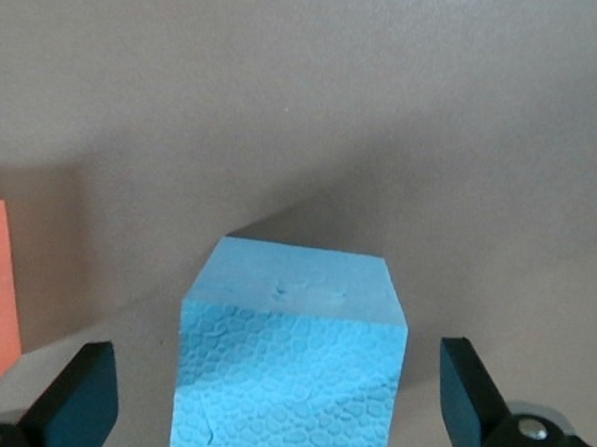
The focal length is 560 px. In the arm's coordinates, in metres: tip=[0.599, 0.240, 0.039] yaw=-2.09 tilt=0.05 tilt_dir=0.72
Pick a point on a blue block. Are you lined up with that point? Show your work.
Blue block: pixel (286, 378)
Where the gripper would land: (278, 350)
Error right in the picture ≈ 0.004 m
Error up in the picture ≈ 0.002 m
Picture right, in the arm's axes = (cos(yaw), sin(yaw)) = (cos(-2.09), sin(-2.09)) = (-0.496, -0.868)
Picture up, in the arm's axes = (-sin(yaw), cos(yaw)) = (0.868, -0.496)
Move = error right · picture right + error up · picture up = 0.004 · (-0.496, -0.868) + 0.002 · (0.868, -0.496) = (0.000, -0.004) m
Target = tip + move = (0.599, 0.240) + (0.000, -0.004) = (0.599, 0.236) m
Length of the move = √(0.000² + (-0.004)²) = 0.004 m
Lined up (within 0.02 m)? 0.004 < 0.02, so yes
